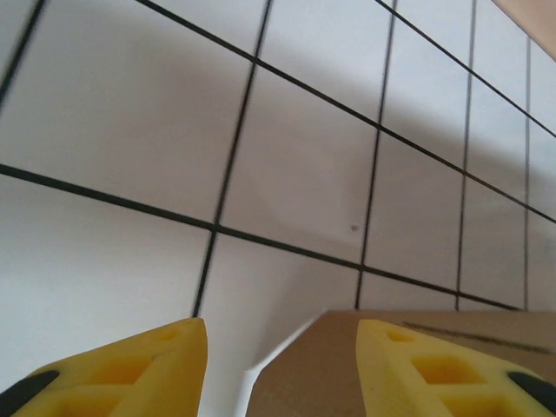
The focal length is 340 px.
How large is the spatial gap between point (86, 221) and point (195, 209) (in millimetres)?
48

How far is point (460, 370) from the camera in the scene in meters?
0.070

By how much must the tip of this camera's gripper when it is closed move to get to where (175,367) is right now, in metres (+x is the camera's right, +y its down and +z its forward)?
(-0.022, -0.003, -0.025)

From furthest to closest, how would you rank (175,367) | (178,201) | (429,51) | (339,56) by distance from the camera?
(429,51), (339,56), (178,201), (175,367)

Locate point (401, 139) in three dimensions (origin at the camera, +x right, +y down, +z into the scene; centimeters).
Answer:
(9.2, -5.2, 25.1)

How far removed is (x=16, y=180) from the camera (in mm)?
136

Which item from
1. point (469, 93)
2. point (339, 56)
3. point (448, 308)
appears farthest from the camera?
point (469, 93)

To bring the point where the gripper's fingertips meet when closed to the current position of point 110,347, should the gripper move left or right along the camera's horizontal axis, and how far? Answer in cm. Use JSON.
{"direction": "left", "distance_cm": 3.7}

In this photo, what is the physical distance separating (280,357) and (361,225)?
0.096 metres

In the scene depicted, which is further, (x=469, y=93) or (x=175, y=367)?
(x=469, y=93)

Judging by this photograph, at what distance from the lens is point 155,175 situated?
16.2cm

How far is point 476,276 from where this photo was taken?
0.277 meters

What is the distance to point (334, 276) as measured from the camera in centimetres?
20.7

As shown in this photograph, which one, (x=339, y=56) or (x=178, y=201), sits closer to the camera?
(x=178, y=201)

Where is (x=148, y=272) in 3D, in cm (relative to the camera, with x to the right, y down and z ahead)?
(-5.8, 2.8, 15.6)

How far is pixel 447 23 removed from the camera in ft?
0.984

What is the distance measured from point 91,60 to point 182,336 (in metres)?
0.138

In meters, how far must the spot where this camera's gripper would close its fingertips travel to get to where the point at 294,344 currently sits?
0.100

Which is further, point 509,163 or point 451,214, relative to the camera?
point 509,163

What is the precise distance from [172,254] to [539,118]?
0.406 meters

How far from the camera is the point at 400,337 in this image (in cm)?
7.9

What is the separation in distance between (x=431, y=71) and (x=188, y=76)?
0.676 ft

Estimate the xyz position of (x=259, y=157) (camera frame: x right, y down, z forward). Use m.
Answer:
(-0.009, -0.029, 0.191)

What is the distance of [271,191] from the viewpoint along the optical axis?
0.631ft

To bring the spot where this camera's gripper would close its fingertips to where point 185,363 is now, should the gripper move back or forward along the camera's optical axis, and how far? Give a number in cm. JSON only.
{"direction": "back", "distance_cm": 1.8}

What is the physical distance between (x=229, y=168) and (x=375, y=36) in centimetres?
16.0

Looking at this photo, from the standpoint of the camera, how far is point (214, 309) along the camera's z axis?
16.8 cm
